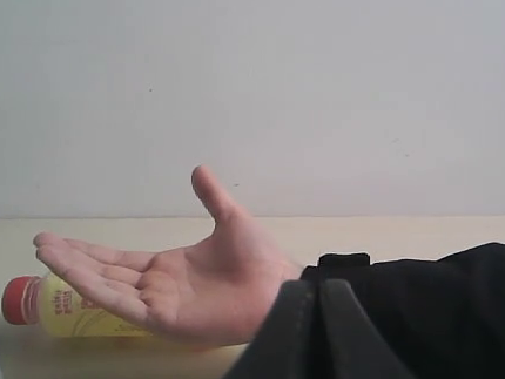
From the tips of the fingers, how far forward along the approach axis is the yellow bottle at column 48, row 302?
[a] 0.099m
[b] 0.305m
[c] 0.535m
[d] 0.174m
[b] 0.305m
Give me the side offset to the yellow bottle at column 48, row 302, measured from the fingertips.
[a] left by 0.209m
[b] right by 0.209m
[a] left by 0.209m
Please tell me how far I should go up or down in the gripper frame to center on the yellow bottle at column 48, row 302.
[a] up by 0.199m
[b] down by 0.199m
[b] down by 0.199m
